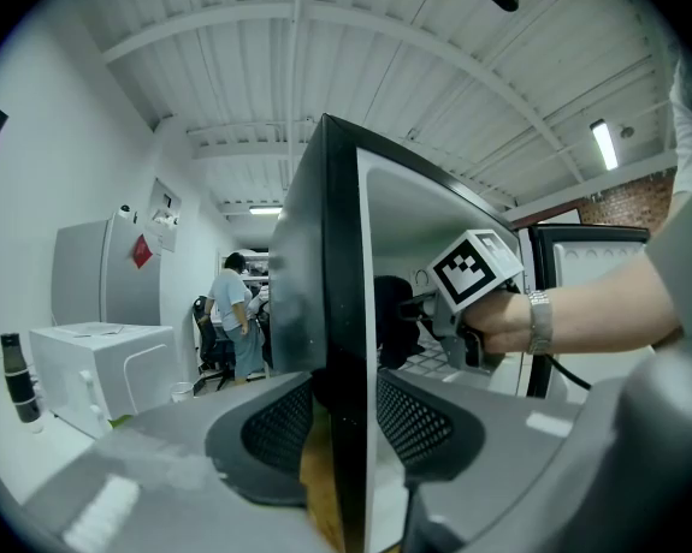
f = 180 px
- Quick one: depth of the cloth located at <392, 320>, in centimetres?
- 27.9 cm
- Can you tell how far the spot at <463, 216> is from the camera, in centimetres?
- 17.7 cm
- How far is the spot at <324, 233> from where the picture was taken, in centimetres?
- 9.3 cm
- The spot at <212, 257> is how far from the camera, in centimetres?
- 275.0 cm
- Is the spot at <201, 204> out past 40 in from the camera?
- yes
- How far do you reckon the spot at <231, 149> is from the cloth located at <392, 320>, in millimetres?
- 2664 mm
